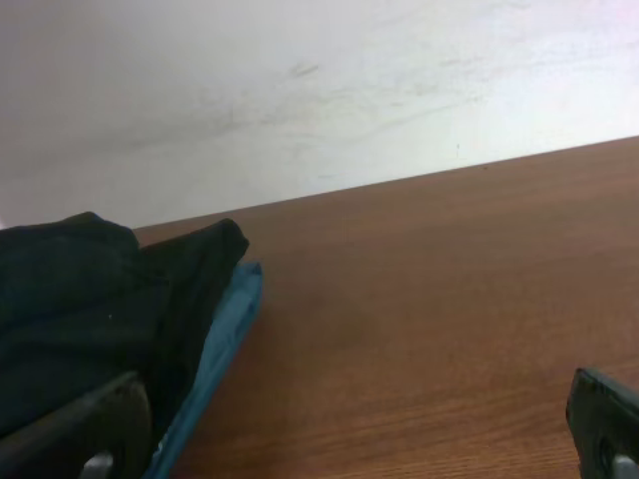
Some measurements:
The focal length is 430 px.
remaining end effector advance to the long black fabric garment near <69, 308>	106 mm.
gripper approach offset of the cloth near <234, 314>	237 mm.
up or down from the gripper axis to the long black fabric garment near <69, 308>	Down.
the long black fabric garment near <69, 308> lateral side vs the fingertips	Left.
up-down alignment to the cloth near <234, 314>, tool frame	Down by 150 mm.
